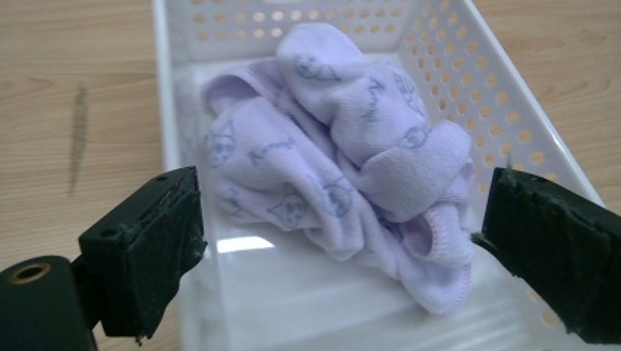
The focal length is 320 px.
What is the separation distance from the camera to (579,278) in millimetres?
68

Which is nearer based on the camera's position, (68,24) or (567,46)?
(68,24)

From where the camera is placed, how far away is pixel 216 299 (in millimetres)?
181

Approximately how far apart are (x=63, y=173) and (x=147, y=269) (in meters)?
0.185

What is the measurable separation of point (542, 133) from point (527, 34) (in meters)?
0.249

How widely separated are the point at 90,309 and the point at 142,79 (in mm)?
227

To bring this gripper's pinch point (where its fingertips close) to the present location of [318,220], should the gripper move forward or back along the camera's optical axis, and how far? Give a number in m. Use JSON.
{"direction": "forward", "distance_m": 0.061}

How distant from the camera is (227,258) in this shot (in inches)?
7.73

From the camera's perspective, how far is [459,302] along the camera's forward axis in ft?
0.628

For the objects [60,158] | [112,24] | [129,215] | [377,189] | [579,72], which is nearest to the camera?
[129,215]

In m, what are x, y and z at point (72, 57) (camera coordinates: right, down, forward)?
(-0.183, -0.091, 0.242)

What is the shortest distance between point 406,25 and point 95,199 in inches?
10.93

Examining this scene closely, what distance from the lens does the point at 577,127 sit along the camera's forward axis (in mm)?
308

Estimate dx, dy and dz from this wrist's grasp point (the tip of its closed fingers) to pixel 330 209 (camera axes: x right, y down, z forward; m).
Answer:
(0.001, 0.011, 0.055)

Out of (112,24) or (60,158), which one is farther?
(112,24)

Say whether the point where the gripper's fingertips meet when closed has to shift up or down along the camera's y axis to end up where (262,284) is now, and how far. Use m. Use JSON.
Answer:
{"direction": "down", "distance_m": 0.059}

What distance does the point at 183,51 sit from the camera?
0.725ft

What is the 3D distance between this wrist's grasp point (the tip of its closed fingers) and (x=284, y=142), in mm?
70

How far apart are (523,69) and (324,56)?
264 millimetres

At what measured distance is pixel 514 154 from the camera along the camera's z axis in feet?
0.671

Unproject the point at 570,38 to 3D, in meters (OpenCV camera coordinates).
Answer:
(0.308, -0.163, 0.374)

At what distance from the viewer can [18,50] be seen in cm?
23.6

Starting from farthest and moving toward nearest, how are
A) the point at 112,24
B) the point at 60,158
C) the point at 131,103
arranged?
1. the point at 112,24
2. the point at 131,103
3. the point at 60,158

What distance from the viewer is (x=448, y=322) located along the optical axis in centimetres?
20.4

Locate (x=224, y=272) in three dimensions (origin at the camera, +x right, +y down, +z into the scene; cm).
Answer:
(-5.2, 5.9, 19.3)

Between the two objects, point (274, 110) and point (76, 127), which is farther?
point (76, 127)

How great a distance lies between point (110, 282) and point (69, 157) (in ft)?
0.629
